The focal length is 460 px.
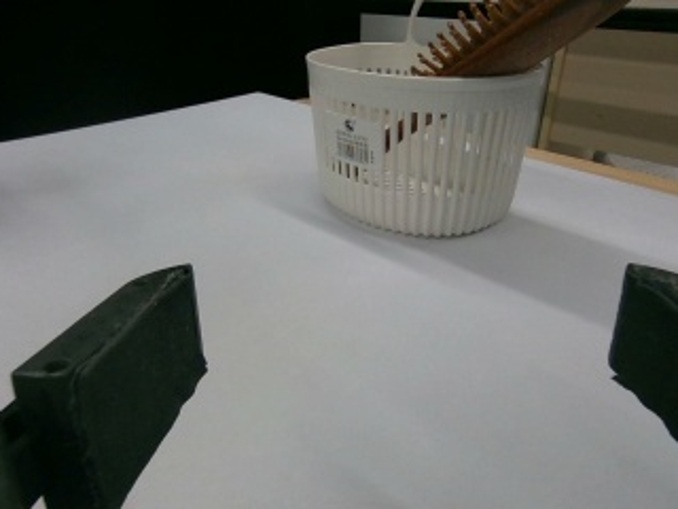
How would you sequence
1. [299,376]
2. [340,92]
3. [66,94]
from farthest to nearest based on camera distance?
[66,94] > [340,92] > [299,376]

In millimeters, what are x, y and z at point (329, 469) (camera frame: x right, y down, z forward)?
(-3, 75, 160)

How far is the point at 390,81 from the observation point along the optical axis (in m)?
0.25

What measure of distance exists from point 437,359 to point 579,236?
0.16 meters

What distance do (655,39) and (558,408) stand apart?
1.33m

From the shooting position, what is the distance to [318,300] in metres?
0.24

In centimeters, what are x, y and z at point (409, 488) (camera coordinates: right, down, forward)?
(2.4, 7.8, 15.2)

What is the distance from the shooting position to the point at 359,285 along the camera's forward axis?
0.26 metres

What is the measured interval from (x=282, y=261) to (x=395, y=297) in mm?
75

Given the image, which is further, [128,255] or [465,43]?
[128,255]

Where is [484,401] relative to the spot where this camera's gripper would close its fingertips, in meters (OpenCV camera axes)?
(0.043, 0.053, 0.070)

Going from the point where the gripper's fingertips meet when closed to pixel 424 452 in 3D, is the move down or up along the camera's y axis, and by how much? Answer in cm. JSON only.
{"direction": "down", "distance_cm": 6.5}

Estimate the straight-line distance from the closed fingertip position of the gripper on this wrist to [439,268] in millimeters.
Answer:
162

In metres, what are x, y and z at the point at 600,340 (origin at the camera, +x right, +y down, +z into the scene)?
(0.124, 0.041, 0.209)

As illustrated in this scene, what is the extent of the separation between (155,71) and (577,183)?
4.439 ft

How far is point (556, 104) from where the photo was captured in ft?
4.48

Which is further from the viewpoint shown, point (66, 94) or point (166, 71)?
point (166, 71)

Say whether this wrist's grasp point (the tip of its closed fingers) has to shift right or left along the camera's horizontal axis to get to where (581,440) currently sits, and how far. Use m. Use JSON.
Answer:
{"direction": "right", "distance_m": 0.074}

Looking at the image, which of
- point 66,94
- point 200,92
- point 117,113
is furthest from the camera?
point 200,92

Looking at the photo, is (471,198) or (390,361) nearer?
(390,361)

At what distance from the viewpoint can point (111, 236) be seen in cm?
31.5

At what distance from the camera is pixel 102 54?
128.7cm

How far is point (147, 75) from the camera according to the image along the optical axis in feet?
4.54

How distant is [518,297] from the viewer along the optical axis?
0.787 ft

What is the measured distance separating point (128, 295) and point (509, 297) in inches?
8.06

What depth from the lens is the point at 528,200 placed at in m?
0.35

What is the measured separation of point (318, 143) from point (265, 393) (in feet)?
0.62
